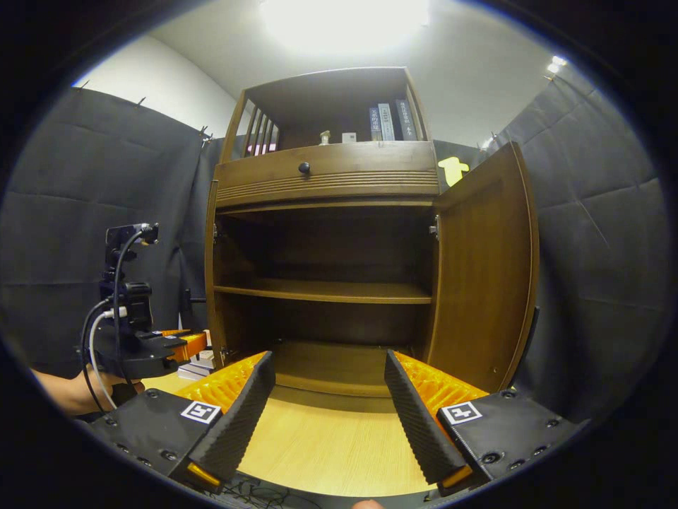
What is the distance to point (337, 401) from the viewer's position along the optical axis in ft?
1.75

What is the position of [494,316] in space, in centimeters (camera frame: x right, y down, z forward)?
(17.0, 7.5, 19.9)

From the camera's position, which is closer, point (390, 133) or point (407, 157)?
point (407, 157)

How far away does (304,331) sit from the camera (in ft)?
2.97

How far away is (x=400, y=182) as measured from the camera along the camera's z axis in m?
0.43

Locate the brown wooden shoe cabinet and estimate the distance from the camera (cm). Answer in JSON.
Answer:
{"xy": [330, 180], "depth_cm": 46.4}

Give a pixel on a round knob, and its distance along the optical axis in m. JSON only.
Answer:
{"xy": [304, 168], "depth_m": 0.460}

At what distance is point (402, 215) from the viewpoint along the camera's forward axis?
1.852ft

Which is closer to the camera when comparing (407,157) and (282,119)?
(407,157)

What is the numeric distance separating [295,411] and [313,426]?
0.08 metres

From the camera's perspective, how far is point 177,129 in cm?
89.7

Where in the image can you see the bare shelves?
[323, 290]

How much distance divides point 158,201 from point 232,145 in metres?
0.67

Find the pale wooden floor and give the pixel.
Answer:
[330,445]

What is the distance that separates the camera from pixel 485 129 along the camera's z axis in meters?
1.16

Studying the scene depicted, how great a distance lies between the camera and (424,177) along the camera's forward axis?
425mm

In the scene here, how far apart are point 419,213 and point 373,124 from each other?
37.8 cm

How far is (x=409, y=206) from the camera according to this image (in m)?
0.44

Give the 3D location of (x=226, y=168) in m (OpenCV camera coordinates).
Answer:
(-0.300, -0.264, 0.518)

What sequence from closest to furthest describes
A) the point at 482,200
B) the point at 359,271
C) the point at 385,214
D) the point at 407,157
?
the point at 482,200, the point at 407,157, the point at 385,214, the point at 359,271

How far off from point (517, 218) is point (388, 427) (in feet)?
1.89
